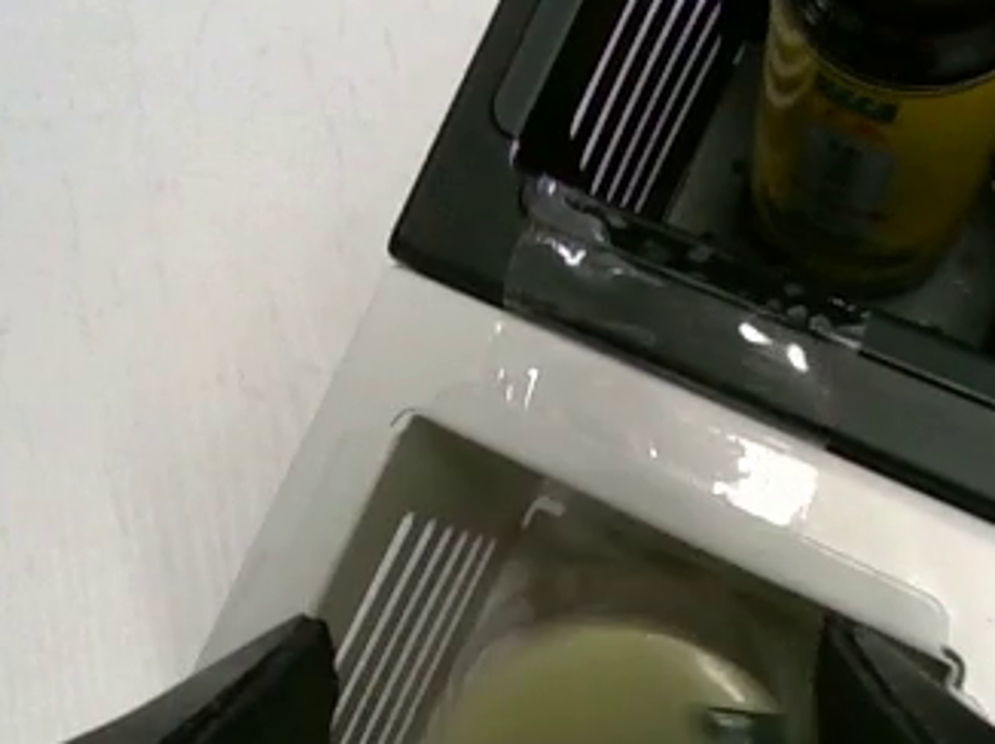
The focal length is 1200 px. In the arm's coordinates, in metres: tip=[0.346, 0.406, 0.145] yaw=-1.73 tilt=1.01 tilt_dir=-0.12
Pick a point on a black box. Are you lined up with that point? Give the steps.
Black box: at (868, 379)
Spot straight below the gripper: (572, 650)
Gap right in the image ~ 0.036 m
Gap up in the image ~ 0.033 m
Image right, in the arm's axes = (cos(yaw), sin(yaw)) = (cos(-1.73), sin(-1.73)) = (-0.159, -0.987)
Image up, in the arm's axes = (-sin(yaw), cos(yaw)) = (0.987, -0.159)
Move = gap right * image right + gap up * image up = 0.036 * (-0.159, -0.987) + 0.033 * (0.987, -0.159) = (0.027, -0.041) m
Target = tip + move = (0.346, 0.406) + (0.027, -0.041) = (0.373, 0.365) m
Length of the move = sqrt(0.027**2 + (-0.041)**2) = 0.049 m
Lined up (within 0.02 m)? 0.049 >= 0.02, so no
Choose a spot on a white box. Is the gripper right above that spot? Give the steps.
White box: at (654, 477)
Spot straight below the gripper: (572, 650)
Gap right in the image ~ 0.010 m
Gap up in the image ~ 0.021 m
Image right, in the arm's axes = (cos(yaw), sin(yaw)) = (cos(-1.73), sin(-1.73)) = (-0.159, -0.987)
Image up, in the arm's axes = (-sin(yaw), cos(yaw)) = (0.987, -0.159)
Move = gap right * image right + gap up * image up = 0.010 * (-0.159, -0.987) + 0.021 * (0.987, -0.159) = (0.019, -0.013) m
Target = tip + move = (0.346, 0.406) + (0.019, -0.013) = (0.365, 0.393) m
Length of the move = sqrt(0.019**2 + (-0.013)**2) = 0.023 m
Lined up (within 0.02 m)? 0.023 >= 0.02, so no
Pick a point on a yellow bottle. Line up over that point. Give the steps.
Yellow bottle: at (914, 13)
Spot straight below the gripper: (572, 650)
Gap right in the image ~ 0.041 m
Gap up in the image ~ 0.074 m
Image right, in the arm's axes = (cos(yaw), sin(yaw)) = (cos(-1.73), sin(-1.73)) = (-0.159, -0.987)
Image up, in the arm's axes = (-sin(yaw), cos(yaw)) = (0.987, -0.159)
Move = gap right * image right + gap up * image up = 0.041 * (-0.159, -0.987) + 0.074 * (0.987, -0.159) = (0.067, -0.052) m
Target = tip + move = (0.346, 0.406) + (0.067, -0.052) = (0.413, 0.354) m
Length of the move = sqrt(0.067**2 + (-0.052)**2) = 0.085 m
Already lined up (within 0.02 m)? 0.085 >= 0.02, so no
